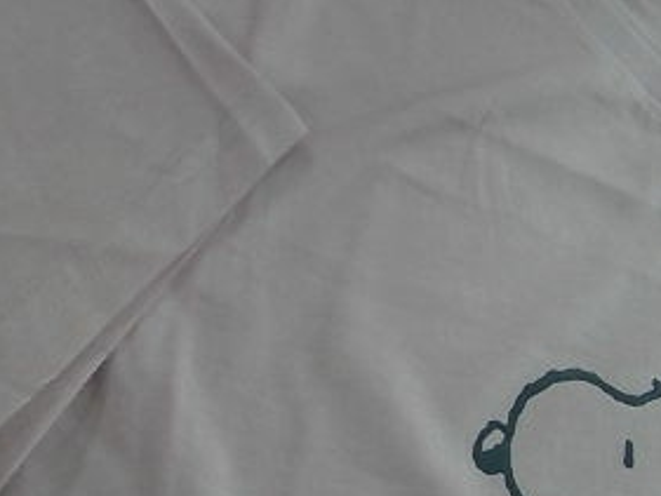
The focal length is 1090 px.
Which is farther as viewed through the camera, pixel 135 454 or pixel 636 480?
pixel 636 480

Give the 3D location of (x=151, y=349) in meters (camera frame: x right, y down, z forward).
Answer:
(-0.047, 0.026, 0.283)

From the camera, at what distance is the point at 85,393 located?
0.897 ft

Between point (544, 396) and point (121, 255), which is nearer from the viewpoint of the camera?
point (121, 255)

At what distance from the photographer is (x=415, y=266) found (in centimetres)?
33.0

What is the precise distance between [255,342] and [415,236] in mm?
64

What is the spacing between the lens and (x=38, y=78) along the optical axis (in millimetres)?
280

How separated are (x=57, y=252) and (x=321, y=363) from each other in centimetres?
8.1

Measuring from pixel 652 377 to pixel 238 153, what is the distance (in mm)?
163

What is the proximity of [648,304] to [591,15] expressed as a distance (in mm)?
100

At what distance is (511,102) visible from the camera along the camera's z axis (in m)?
0.360

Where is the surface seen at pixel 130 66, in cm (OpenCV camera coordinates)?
(-5.4, -4.9, 29.3)

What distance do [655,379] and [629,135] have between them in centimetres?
8.3

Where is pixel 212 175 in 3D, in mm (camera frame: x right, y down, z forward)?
(-32, -20, 300)

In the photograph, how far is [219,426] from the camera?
0.289 meters

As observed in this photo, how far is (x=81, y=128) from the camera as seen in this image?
28.3cm

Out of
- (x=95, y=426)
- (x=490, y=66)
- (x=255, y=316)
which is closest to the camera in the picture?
(x=95, y=426)

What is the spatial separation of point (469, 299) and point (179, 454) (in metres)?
0.106

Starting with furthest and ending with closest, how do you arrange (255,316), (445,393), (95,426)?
(445,393) > (255,316) > (95,426)

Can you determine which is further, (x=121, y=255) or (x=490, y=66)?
(x=490, y=66)

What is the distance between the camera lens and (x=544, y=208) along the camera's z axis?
0.360 m

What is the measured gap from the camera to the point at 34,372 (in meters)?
0.266

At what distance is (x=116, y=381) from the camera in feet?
0.909
